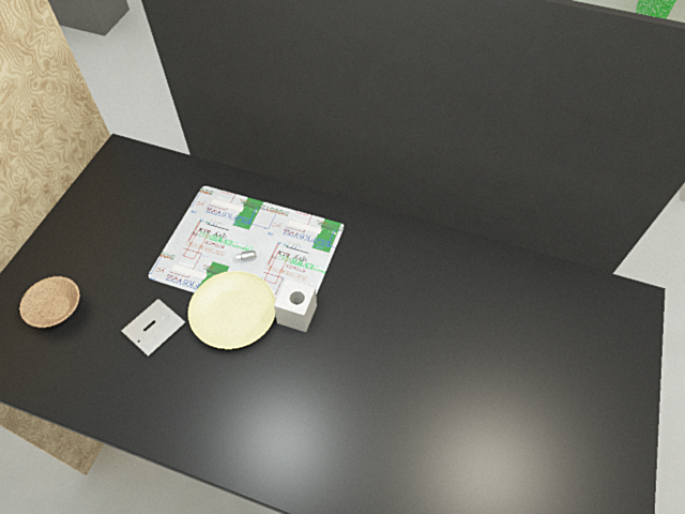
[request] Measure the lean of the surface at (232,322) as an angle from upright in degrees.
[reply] 90
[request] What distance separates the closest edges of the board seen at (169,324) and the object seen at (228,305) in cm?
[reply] 1.4
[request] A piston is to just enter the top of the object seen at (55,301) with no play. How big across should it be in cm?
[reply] 10.8
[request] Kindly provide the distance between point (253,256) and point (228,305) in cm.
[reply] 12.1
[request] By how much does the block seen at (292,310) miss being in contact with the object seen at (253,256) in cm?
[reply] 11.9
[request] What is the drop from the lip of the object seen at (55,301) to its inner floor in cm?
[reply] 2.6
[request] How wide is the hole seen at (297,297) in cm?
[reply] 3.1
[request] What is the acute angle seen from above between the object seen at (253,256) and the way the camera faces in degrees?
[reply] 78
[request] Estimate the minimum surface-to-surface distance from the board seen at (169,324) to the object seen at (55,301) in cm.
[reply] 10.4
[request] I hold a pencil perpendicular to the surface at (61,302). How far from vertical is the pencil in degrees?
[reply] 1
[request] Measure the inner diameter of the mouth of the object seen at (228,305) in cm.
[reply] 17.3
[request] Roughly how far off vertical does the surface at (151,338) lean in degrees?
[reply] 90
